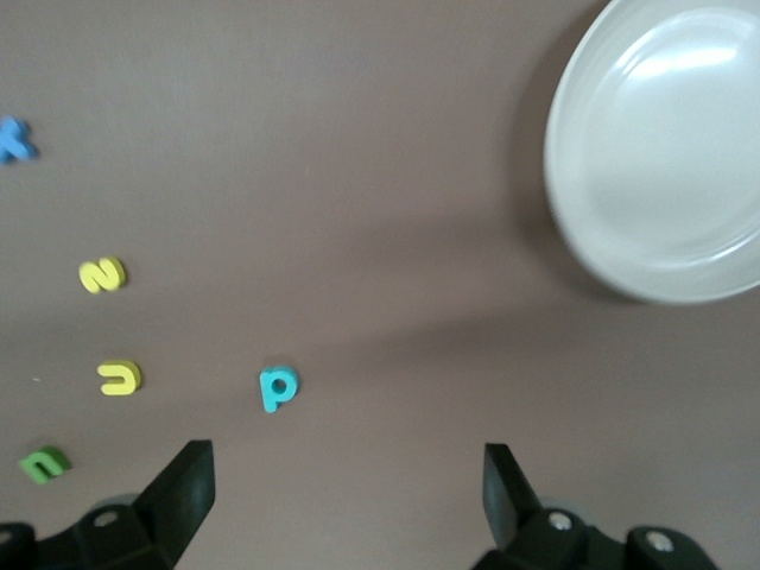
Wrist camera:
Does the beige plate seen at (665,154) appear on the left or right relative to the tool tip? right
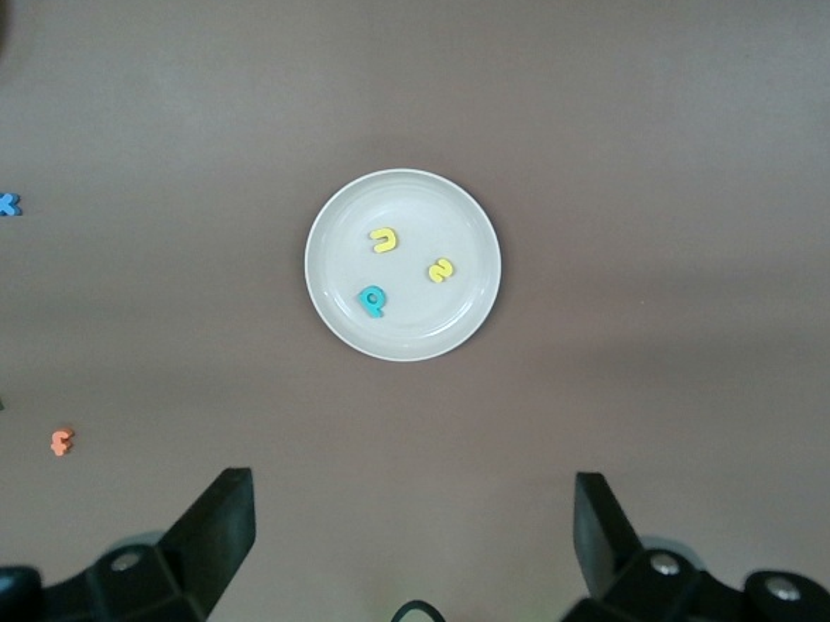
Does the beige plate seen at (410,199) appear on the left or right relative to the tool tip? left
